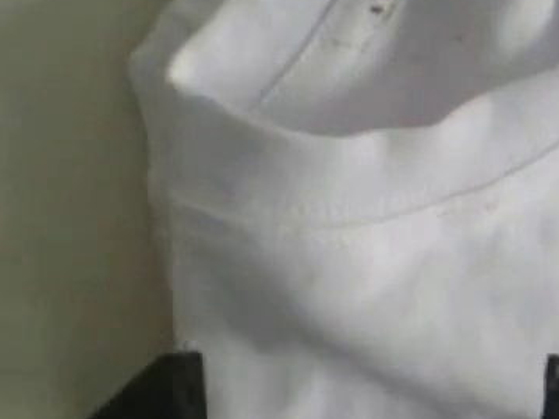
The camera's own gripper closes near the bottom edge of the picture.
1. From the hand camera, give the white T-shirt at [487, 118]'s vertical offset from the gripper centerline. No need to be exact.
The white T-shirt is 33 millimetres up.
2. Q: lateral offset of the white T-shirt from the end effector's fingertips. No need to be exact.
Close to 22 millimetres to the right.
3. If I'm looking through this camera, how far away is the white T-shirt? No need to be exact.
Looks like 159 millimetres.
